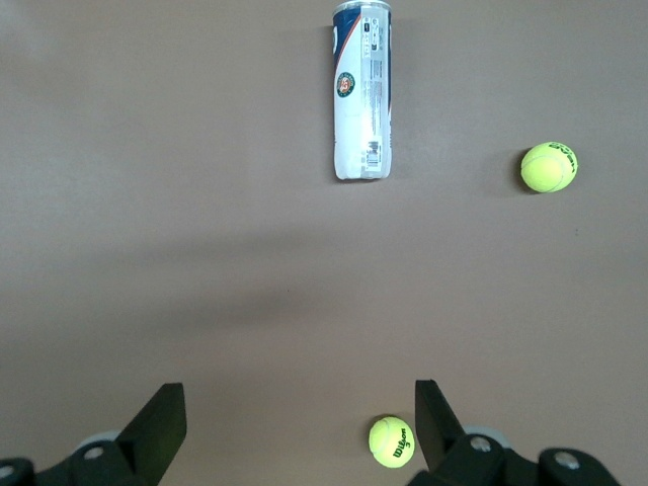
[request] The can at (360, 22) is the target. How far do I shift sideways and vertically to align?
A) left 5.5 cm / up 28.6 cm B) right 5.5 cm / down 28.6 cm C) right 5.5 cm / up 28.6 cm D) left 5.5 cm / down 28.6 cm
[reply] C) right 5.5 cm / up 28.6 cm
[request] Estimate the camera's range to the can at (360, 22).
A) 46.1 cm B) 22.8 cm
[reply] A) 46.1 cm
